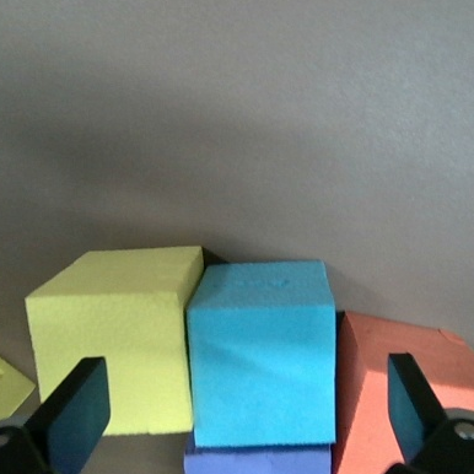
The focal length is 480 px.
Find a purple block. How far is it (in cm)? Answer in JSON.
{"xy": [256, 464], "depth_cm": 19.8}
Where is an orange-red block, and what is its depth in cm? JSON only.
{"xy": [367, 411], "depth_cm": 19.4}
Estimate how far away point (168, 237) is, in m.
0.24
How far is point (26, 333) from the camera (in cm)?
24.9
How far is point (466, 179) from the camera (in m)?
0.24
